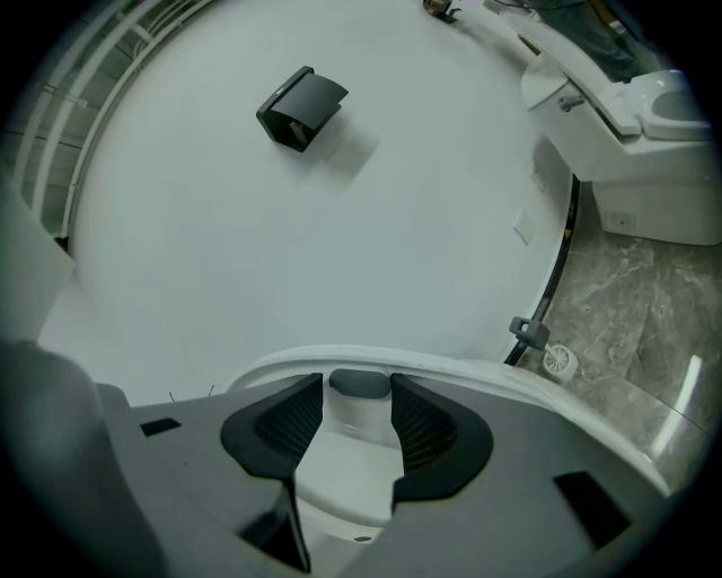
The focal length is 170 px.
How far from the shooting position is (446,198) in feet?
1.231

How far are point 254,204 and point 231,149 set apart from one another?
0.179m

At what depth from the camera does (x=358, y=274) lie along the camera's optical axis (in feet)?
1.290

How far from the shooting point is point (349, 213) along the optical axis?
1.204ft

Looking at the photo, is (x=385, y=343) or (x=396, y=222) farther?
(x=385, y=343)

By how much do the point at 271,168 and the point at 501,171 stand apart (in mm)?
647

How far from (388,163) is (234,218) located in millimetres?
393

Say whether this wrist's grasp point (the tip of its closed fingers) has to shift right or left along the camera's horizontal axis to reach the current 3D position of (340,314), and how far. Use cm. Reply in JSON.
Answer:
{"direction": "left", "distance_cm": 3.8}

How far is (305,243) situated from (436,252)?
0.314 metres

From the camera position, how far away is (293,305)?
1.296ft

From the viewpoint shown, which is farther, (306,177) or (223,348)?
(223,348)

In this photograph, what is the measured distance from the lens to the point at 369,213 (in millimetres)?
370

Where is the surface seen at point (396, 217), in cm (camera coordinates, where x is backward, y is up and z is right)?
(-37.6, 16.7, 8.8)

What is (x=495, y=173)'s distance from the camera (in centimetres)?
36.9

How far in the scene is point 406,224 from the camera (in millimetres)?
380

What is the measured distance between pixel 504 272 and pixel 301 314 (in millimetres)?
592

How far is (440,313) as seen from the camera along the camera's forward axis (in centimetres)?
42.8

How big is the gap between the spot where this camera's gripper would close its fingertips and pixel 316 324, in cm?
31.9

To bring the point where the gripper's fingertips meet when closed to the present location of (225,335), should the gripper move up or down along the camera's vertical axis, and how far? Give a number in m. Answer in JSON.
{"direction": "down", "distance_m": 0.076}

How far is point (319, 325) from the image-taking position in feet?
1.345

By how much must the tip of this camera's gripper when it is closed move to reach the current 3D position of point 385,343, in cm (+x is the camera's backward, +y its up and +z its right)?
(-32.6, -9.0, 7.6)

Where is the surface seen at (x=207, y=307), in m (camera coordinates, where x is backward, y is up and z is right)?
(-0.372, -0.050, -0.410)

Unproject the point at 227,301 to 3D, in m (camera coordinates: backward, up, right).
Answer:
(-0.377, -0.033, -0.338)

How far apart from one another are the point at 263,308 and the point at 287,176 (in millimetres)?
322

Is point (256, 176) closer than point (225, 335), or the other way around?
point (256, 176)
